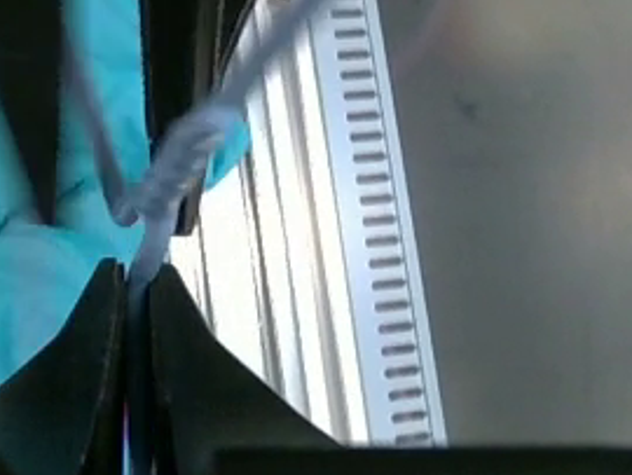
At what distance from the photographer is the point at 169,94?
12.2cm

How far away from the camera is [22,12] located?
0.13m

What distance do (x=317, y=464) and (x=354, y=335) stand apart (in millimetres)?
439

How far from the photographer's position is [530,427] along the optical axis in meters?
0.49

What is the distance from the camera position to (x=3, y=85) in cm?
12.4

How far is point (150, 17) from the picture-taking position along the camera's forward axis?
11.4cm

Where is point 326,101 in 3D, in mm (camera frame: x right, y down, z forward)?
(4, -71, 481)

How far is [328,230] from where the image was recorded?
0.47m

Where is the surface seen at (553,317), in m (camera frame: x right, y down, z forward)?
(0.120, 0.040, 0.506)

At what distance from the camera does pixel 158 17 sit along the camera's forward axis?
11.4cm

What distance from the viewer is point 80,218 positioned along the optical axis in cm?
40.4

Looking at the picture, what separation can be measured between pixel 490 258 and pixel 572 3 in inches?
6.11

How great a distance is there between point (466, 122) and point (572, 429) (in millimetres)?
166

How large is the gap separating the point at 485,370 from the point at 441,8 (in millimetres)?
194

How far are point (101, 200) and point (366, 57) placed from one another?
0.17 m

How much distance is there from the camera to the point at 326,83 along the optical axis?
482 mm

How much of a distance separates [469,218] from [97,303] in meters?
0.39

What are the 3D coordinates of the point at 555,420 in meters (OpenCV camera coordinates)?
(0.119, 0.092, 0.500)
